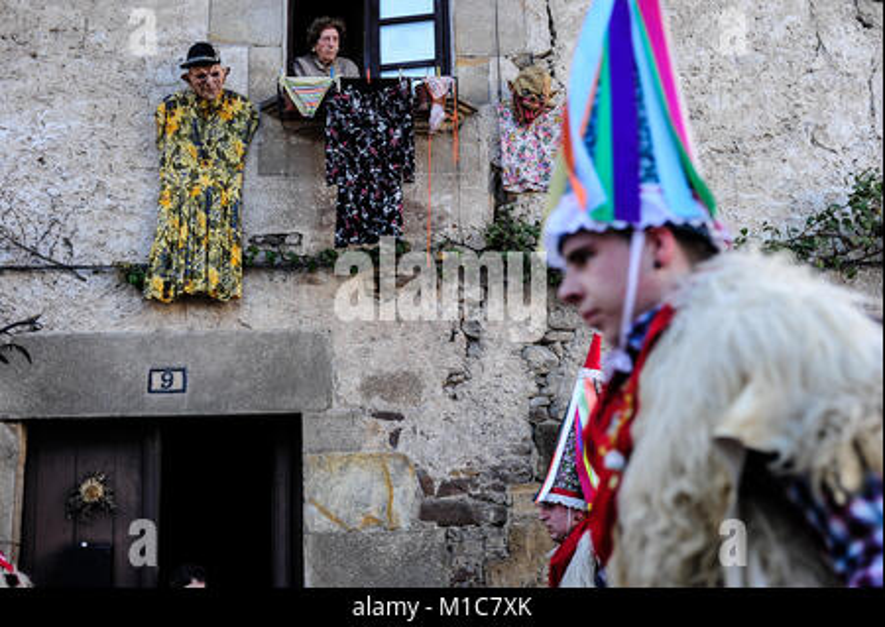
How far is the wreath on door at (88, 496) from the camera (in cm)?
539.1
